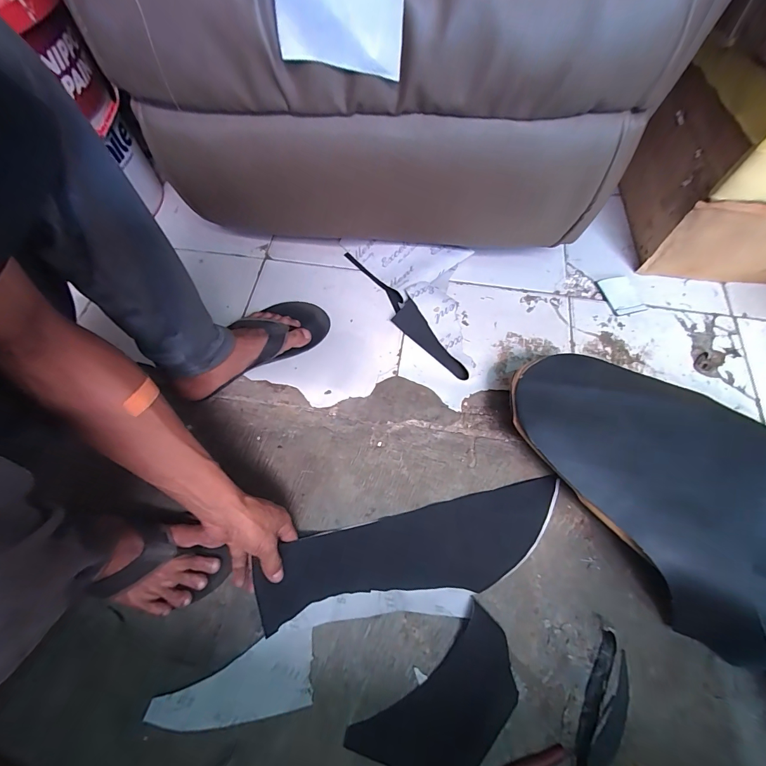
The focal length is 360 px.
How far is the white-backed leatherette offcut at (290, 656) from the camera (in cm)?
45.8
